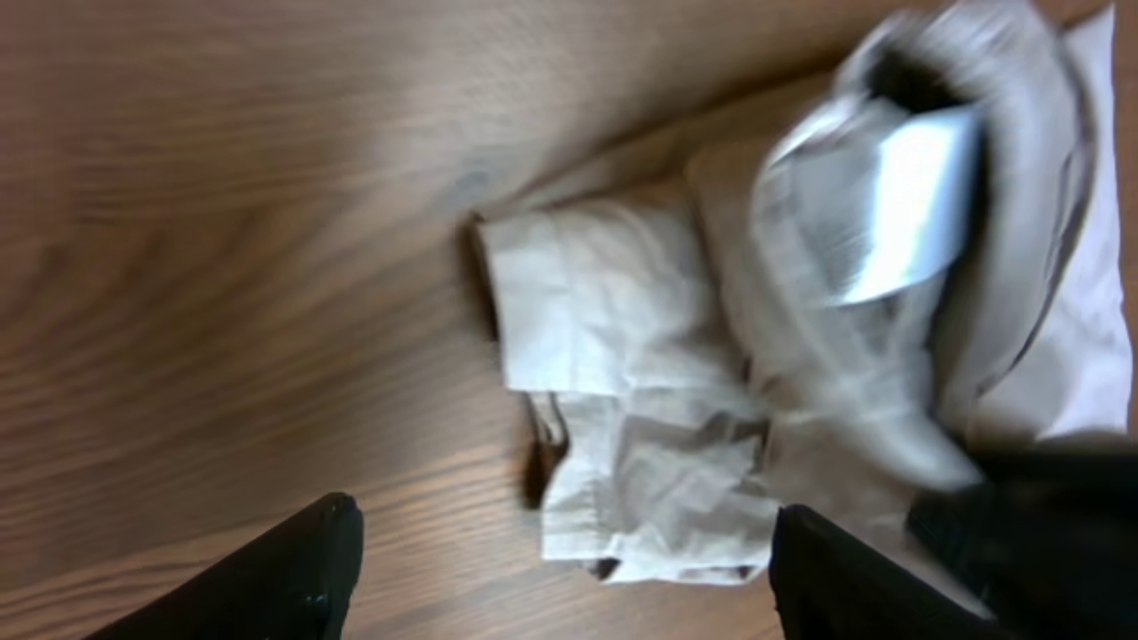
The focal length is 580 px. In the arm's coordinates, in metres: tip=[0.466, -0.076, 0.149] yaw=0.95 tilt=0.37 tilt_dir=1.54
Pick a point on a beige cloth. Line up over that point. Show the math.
Beige cloth: at (733, 400)
Spot straight below the gripper: (453, 310)
Offset right in the picture ≈ 0.125 m
Offset up in the picture ≈ -0.047 m
Picture right, in the arm's axes = (cos(yaw), sin(yaw)) = (cos(0.95), sin(0.95)) = (0.582, 0.813)
Picture up, in the arm's axes = (-sin(yaw), cos(yaw)) = (-0.813, 0.582)
Move = offset right × picture right + offset up × picture up = 0.125 × (0.582, 0.813) + (-0.047) × (-0.813, 0.582) = (0.111, 0.074) m
Goal = tip + move = (0.466, -0.076) + (0.111, 0.074) = (0.577, -0.002) m
Length of the move = √(0.111² + 0.074²) = 0.133 m
Already lined up (within 0.02 m)? 0.133 ≥ 0.02, so no
